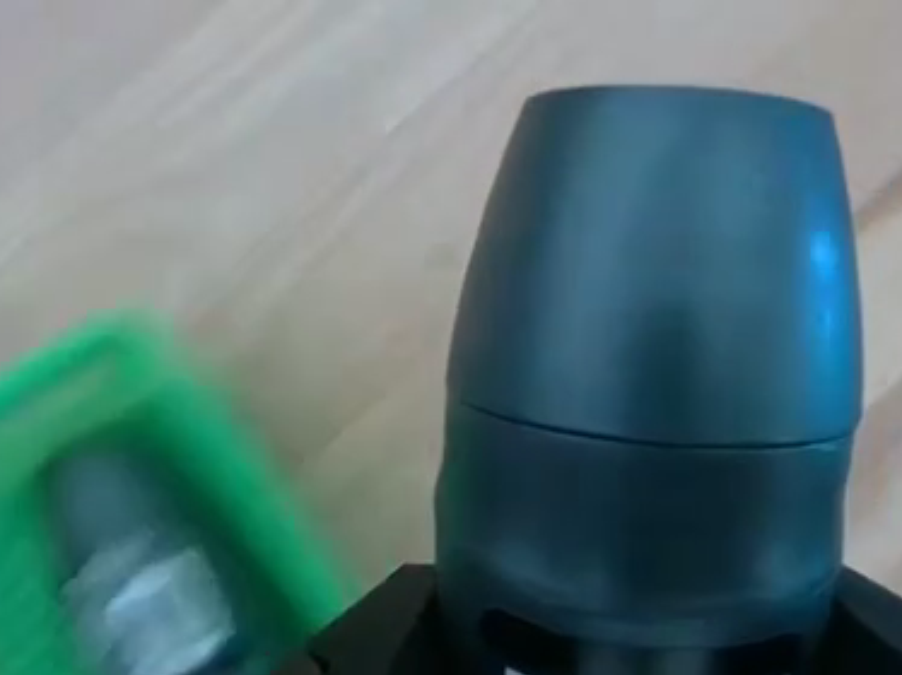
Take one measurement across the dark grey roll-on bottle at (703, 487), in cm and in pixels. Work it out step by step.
Physical size ~ 4.4 cm
Endpoints: (445, 462), (843, 501)
Size in the image = sqrt((843 - 445)**2 + (501 - 462)**2) = 400 px
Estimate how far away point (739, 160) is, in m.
0.074
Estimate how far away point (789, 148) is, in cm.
7.6
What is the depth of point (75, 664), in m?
0.198
